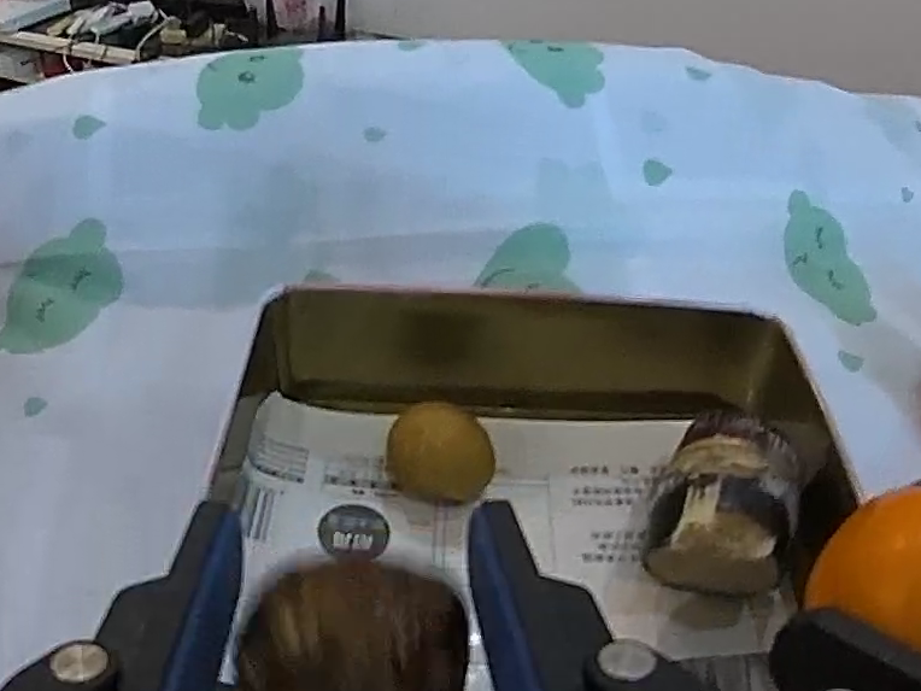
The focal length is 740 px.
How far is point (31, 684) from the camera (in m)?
0.072
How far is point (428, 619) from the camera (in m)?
0.102
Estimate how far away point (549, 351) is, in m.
0.206
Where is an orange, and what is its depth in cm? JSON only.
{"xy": [911, 592], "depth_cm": 7.7}
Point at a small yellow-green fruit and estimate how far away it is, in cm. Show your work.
Location: (438, 454)
Endpoints: (385, 454), (494, 454)
Size in the image = 494 - 385 = 109 px
Physical size ≈ 2.9 cm
Distance = focal length · physical size / size in the image = 740 · 2.9 / 109 = 19.7 cm
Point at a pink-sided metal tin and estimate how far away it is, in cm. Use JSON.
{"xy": [532, 345], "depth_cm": 20.6}
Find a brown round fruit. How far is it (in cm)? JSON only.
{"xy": [353, 671], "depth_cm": 9.7}
